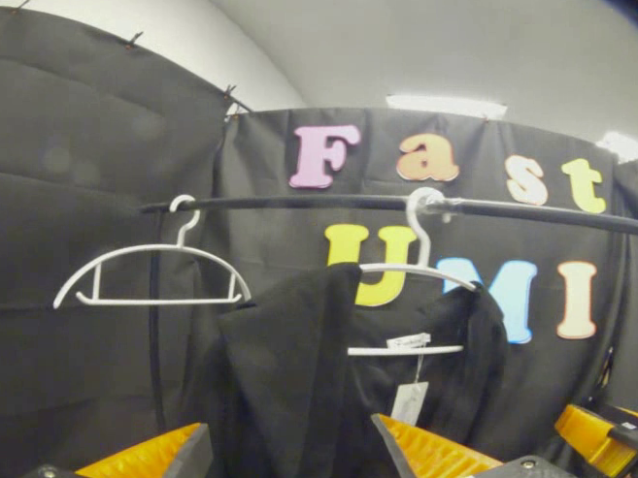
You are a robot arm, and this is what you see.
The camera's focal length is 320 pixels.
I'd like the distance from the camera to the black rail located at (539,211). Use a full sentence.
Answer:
Looking through the camera, the black rail located at (539,211) is about 11.3 in away.
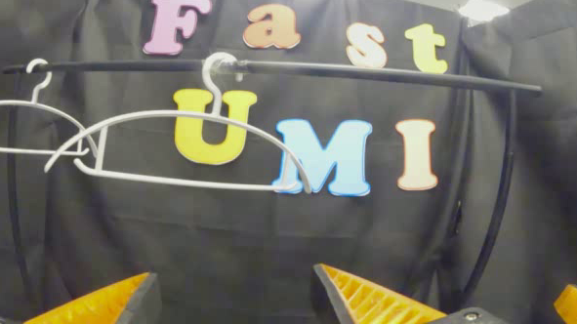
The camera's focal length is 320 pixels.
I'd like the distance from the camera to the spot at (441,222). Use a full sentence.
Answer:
Looking through the camera, the spot at (441,222) is about 46.4 in away.
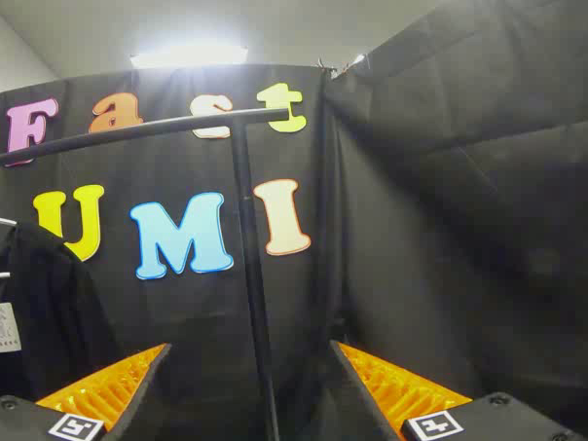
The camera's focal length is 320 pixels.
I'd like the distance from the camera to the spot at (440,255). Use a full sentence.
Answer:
Looking through the camera, the spot at (440,255) is about 29.9 in away.
